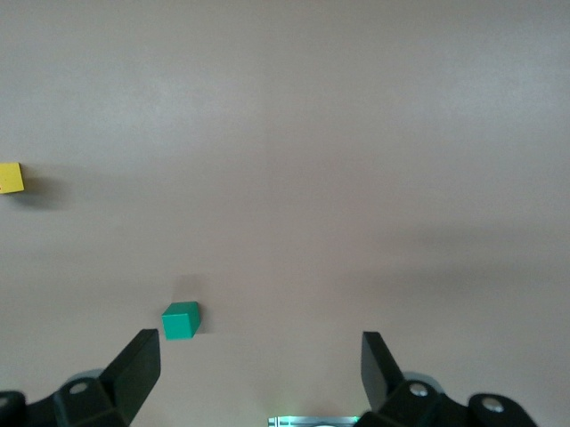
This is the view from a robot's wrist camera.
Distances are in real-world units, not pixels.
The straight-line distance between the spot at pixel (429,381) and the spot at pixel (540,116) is 19.9 in.
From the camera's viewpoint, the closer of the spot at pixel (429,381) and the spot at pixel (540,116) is the spot at pixel (540,116).
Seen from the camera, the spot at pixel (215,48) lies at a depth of 21.8 in.
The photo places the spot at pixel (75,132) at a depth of 23.2 in.
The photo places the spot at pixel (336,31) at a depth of 21.4 in.
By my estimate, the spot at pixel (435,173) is 22.8 in from the camera.
